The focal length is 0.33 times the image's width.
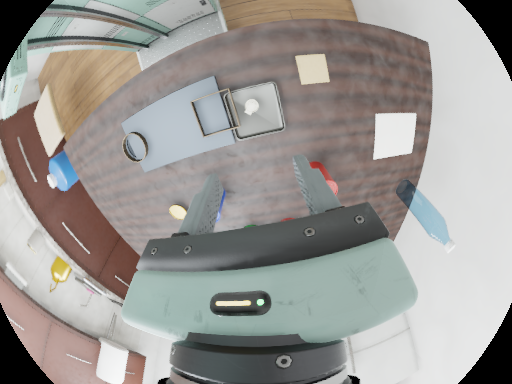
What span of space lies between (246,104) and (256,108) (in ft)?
0.072

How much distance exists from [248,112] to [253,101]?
0.082ft

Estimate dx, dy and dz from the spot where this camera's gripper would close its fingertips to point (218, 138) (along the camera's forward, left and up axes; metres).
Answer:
(0.204, 0.084, 0.103)

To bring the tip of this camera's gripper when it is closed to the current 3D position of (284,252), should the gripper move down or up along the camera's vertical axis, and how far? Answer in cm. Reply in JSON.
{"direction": "down", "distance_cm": 3.7}

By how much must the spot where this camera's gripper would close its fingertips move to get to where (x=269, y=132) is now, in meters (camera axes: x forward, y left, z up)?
(0.193, -0.029, 0.111)

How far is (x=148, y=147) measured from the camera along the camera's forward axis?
0.360 m

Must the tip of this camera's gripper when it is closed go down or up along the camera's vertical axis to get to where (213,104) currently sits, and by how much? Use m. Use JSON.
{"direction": "up", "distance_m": 0.166}

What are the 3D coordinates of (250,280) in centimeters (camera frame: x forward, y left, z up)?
(4.8, 0.2, -2.8)

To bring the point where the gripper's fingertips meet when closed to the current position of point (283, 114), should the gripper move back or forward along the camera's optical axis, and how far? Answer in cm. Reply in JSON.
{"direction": "forward", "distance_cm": 18.0}

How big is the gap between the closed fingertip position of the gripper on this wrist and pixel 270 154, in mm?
249

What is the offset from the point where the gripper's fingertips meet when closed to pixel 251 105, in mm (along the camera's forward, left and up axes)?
(153, 9, 156)

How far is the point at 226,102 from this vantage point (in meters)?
0.305

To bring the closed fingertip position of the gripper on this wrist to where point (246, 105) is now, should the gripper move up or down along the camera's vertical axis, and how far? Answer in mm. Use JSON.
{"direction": "up", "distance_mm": 157}

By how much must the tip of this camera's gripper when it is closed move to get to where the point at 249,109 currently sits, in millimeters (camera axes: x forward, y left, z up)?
(158, 13, 149)

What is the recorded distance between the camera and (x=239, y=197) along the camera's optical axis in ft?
1.517

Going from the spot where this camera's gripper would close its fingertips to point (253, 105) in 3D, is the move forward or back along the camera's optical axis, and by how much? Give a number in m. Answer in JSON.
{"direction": "forward", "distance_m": 0.154}

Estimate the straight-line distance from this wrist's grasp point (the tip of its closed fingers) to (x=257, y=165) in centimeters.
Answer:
25.8

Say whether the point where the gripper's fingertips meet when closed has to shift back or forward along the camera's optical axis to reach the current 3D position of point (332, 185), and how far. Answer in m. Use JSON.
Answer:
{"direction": "forward", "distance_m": 0.183}

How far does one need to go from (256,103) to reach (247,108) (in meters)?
0.021

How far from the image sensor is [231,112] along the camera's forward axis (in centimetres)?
32.6
